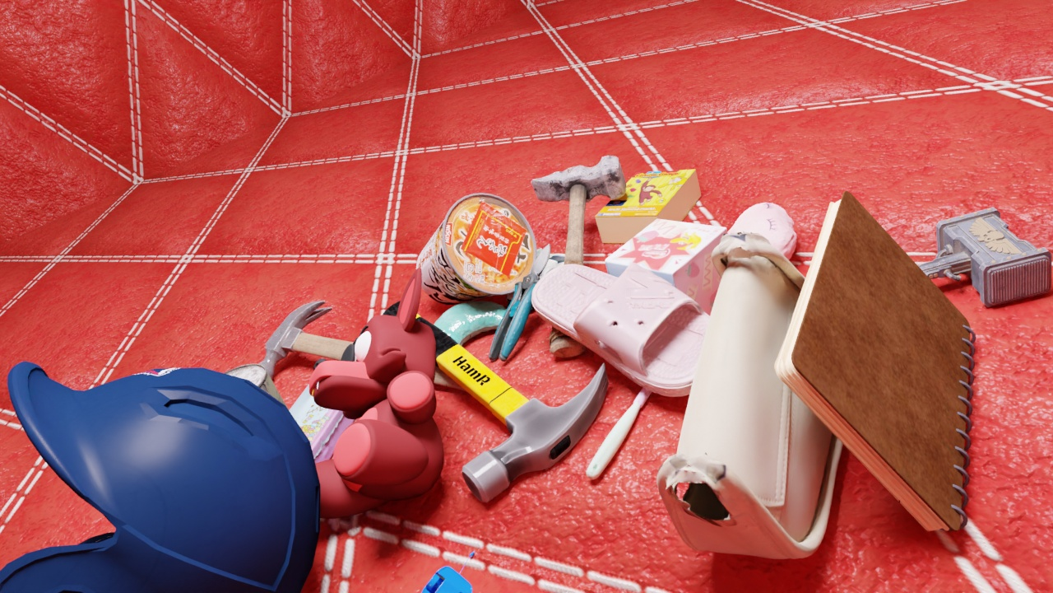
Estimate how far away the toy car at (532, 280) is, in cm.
92.6
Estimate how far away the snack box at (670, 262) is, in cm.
79.1
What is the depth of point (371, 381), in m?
0.626
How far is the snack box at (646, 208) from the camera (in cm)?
99.3
